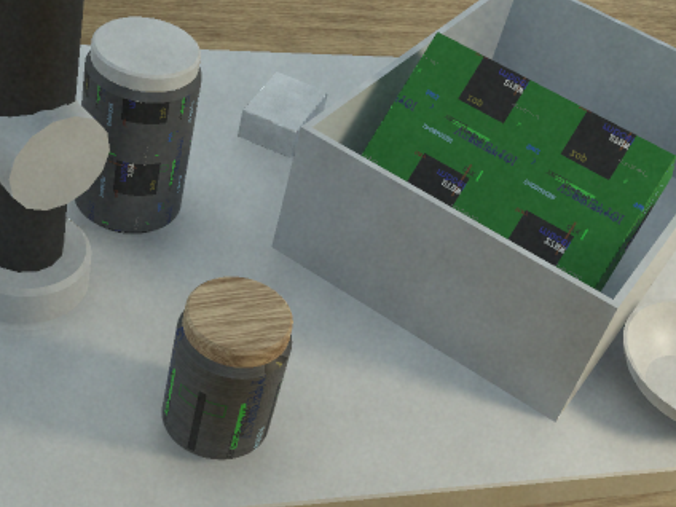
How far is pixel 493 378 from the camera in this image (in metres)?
0.848

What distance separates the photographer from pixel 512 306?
806mm

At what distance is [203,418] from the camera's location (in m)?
0.710

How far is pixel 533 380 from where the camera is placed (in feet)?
2.716

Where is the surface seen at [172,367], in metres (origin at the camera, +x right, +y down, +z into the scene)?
(-0.104, 0.072, 0.713)

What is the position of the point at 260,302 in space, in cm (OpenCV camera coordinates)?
(-4.8, 3.0, 70.8)

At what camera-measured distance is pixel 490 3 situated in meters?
1.053

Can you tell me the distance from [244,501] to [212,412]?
0.065 m

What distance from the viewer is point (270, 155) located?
999mm

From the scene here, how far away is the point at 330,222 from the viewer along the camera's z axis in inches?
33.93

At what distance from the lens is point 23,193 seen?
709 mm

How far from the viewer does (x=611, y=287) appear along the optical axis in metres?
0.962

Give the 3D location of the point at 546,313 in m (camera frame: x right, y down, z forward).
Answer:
(0.145, 0.042, 0.792)
